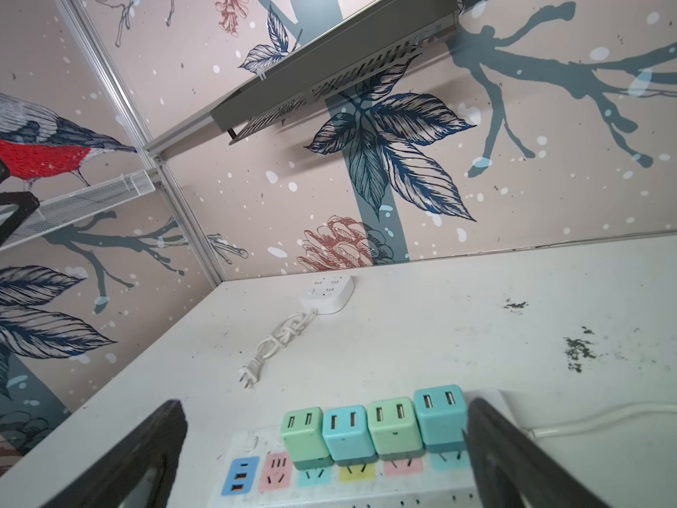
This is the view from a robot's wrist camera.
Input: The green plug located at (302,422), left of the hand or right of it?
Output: left
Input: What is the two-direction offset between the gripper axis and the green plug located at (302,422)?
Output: left 0.019 m, down 0.168 m
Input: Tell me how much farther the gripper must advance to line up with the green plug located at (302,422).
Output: 0.109 m
